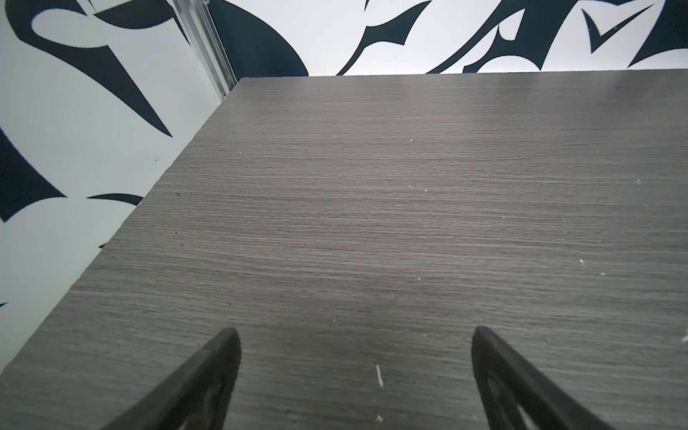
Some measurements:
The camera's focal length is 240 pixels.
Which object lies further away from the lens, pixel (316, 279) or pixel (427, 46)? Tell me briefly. It's pixel (427, 46).
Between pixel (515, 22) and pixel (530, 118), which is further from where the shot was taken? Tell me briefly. It's pixel (515, 22).
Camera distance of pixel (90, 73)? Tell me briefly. About 25.7 cm.
